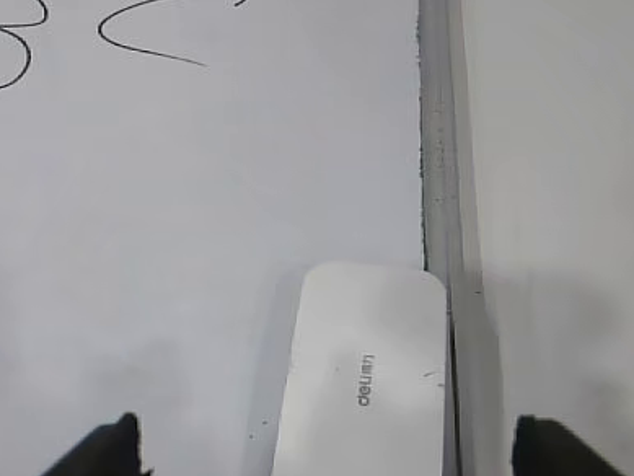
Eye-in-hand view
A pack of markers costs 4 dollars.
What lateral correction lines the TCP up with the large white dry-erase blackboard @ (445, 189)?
right 7.0 cm
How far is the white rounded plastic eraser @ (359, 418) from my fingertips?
17.7 cm
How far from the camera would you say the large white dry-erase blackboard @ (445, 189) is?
41.9 cm
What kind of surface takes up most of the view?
A whiteboard
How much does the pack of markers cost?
4 dollars
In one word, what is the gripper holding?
Nothing
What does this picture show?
A white, rounded deli-branded object lies near the edge of a whiteboard with black marker lines, with dark gripper tips at the bottom of the view.
